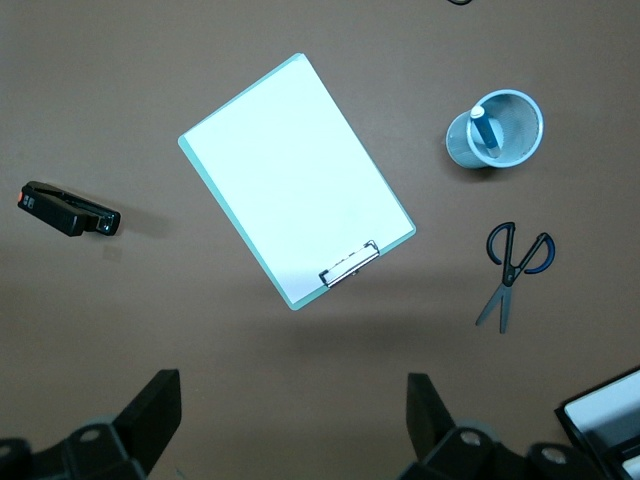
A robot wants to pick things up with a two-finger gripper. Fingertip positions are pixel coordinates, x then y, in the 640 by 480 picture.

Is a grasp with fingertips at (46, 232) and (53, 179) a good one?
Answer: Yes

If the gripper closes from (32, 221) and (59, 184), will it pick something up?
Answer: Yes

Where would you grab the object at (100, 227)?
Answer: [[53, 236], [74, 189]]

